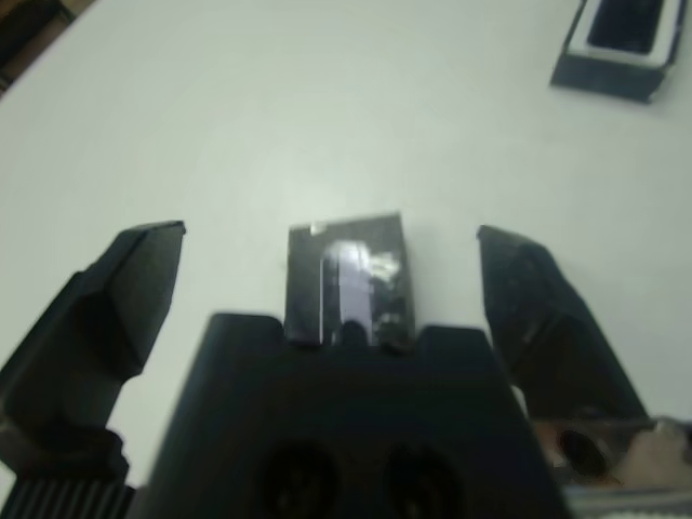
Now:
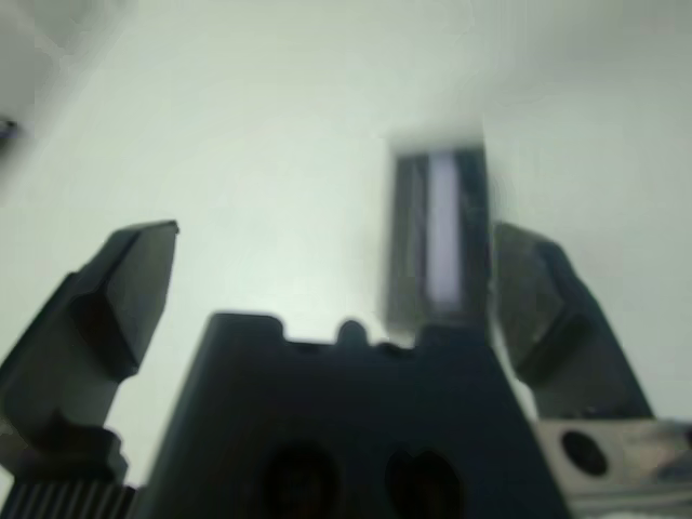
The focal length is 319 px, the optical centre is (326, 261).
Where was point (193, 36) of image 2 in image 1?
out of view
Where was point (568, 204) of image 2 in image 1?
out of view
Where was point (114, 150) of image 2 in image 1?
out of view
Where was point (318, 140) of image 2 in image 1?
out of view
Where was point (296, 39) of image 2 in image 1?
out of view
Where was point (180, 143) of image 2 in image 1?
out of view
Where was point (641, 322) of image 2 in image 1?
out of view
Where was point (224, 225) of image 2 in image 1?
out of view
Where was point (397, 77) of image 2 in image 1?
out of view
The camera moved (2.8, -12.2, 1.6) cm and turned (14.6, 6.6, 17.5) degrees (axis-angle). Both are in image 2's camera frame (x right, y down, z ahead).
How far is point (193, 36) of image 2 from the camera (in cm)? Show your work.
Same point in image 1: out of view, so can't triangulate
Estimated depth ≈ 51.5 cm
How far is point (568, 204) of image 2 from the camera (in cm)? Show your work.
Same point in image 1: out of view, so can't triangulate
Estimated depth ≈ 19.9 cm
